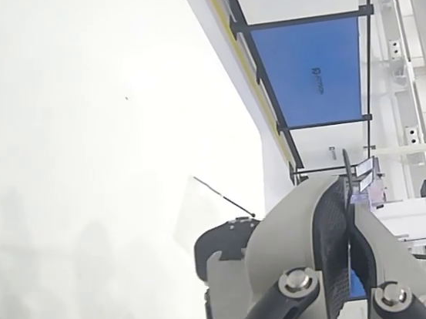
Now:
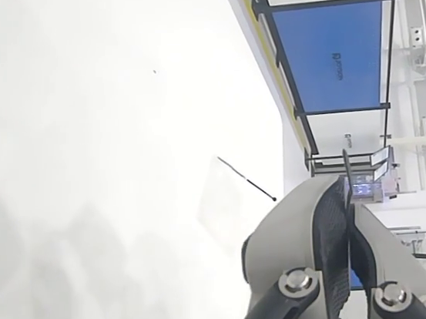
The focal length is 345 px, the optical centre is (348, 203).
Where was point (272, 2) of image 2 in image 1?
[250, 21]
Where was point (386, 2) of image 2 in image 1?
[362, 18]
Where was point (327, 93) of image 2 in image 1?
[308, 107]
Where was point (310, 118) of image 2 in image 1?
[294, 132]
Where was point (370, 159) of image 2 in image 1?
[355, 171]
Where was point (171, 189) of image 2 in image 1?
[146, 208]
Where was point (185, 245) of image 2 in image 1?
[162, 262]
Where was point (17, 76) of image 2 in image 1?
out of view
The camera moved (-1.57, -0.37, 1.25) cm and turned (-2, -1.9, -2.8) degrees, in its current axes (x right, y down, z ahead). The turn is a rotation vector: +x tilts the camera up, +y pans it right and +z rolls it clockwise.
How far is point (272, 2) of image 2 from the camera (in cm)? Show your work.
Match in image 1: (250, 21)
Lens distortion: small
Without the rotation = (250, 21) rotated by (2, 1.9, 2.8) degrees = (270, 3)
Disparity in x = 270 − 272 = -2 px, too small to triangulate
Depth ≈ 235.9 cm
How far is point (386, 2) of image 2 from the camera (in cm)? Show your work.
Match in image 1: (362, 18)
Lens distortion: small
Without the rotation = (362, 18) rotated by (2, 1.9, 2.8) degrees = (383, 3)
Disparity in x = 383 − 386 = -3 px, too small to triangulate
Depth ≈ 235.9 cm
